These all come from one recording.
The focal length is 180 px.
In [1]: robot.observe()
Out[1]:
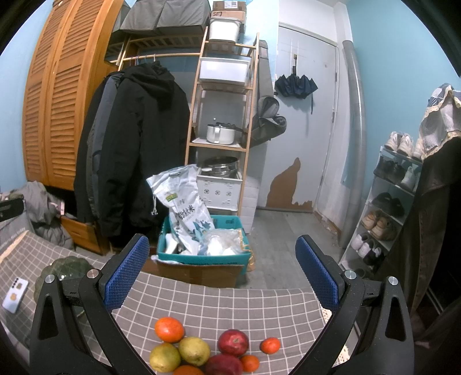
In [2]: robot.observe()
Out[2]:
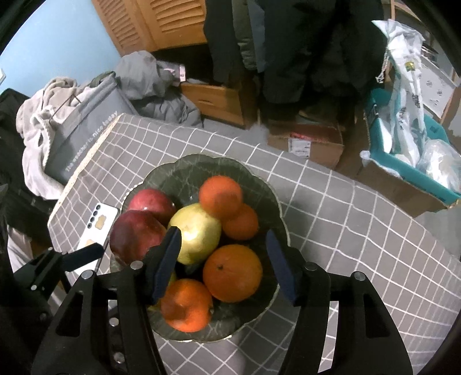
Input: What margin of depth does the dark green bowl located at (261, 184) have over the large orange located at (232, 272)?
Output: 47 millimetres
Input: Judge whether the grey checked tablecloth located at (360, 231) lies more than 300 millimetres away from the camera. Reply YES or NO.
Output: NO
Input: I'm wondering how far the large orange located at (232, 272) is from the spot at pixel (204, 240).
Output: 46 millimetres
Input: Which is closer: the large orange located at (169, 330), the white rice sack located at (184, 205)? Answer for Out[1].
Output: The large orange
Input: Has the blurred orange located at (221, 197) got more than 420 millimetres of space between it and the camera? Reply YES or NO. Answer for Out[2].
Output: NO
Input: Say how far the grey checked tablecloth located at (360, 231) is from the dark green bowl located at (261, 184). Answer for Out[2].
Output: 146 millimetres
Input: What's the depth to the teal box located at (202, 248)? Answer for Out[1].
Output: 655 millimetres
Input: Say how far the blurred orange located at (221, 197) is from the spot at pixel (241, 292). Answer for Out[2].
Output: 100 millimetres
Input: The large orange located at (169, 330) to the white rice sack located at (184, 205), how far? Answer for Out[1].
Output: 502 millimetres
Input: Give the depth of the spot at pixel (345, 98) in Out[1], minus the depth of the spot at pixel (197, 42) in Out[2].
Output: 805 millimetres
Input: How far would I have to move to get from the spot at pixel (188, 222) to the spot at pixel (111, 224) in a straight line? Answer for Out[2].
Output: 196 millimetres
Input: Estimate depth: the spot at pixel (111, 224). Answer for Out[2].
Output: 280 millimetres
